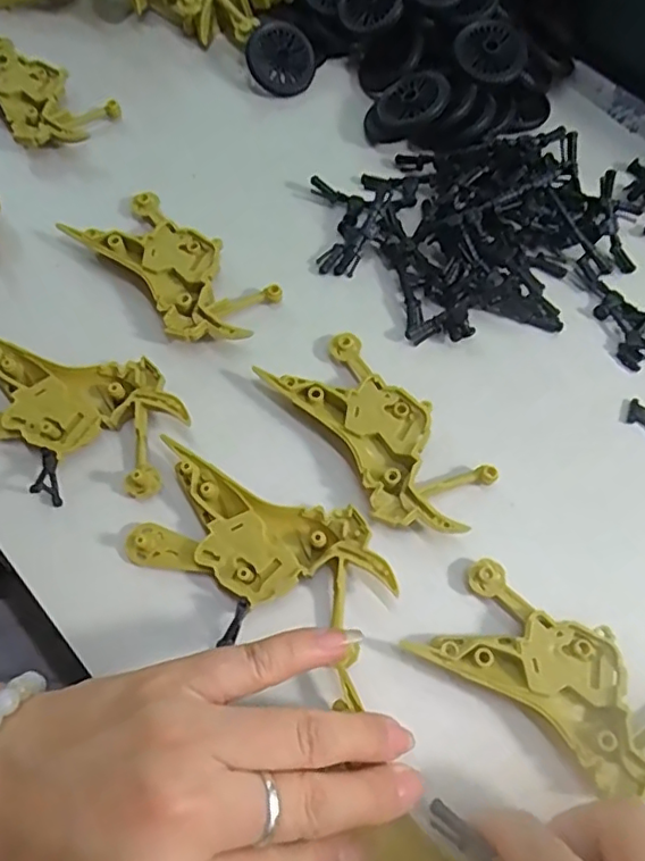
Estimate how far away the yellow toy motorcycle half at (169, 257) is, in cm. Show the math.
Opposite edges: (58, 225), (280, 299)
True size ≈ 10.8 cm
Size in pixels = √((280 − 58)² + (299 − 225)²) = 234 px
Focal length ≈ 640 px
Distance from the camera = focal length × true size / size in pixels = 640 × 10.8 / 234 = 29.5 cm
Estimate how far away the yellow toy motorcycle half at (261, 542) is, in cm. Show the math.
Opposite edges: (163, 435), (397, 593)
True size ≈ 10.8 cm
Size in pixels = √((397 − 163)² + (593 − 435)²) = 282 px
Distance from the camera = focal length × true size / size in pixels = 640 × 10.8 / 282 = 24.5 cm
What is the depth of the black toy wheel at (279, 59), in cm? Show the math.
Opposite edges: (279, 20), (279, 97)
True size ≈ 4.2 cm
Size in pixels = 97 − 20 = 77 px
Distance from the camera = focal length × true size / size in pixels = 640 × 4.2 / 77 = 34.9 cm
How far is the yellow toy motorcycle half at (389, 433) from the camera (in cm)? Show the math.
Opposite edges: (253, 368), (467, 530)
True size ≈ 11.2 cm
Size in pixels = √((467 − 253)² + (530 − 368)²) = 268 px
Distance from the camera = focal length × true size / size in pixels = 640 × 11.2 / 268 = 26.7 cm
